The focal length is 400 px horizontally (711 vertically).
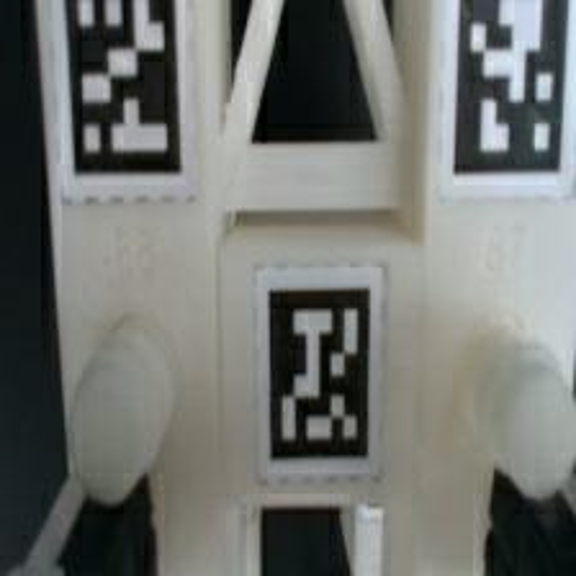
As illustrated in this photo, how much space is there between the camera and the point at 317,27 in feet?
0.546

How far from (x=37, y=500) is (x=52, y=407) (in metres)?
0.029

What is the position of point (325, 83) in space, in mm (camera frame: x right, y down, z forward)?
(14, -47, 169)

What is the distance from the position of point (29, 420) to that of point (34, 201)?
0.058 m

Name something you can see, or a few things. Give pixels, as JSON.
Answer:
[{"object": "tag", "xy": [317, 361]}, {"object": "chair", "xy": [317, 232]}]

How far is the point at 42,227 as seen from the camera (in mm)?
177

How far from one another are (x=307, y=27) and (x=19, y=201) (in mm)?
130

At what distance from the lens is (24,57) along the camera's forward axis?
167 millimetres

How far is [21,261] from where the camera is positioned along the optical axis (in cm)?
17.9

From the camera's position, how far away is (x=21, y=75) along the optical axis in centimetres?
16.8

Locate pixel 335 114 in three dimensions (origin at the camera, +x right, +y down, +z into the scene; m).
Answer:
(0.018, -0.040, 0.171)

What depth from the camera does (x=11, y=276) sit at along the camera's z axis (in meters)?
0.180

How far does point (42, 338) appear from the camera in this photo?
184mm

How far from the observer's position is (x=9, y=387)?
186 millimetres

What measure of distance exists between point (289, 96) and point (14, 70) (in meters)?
0.114
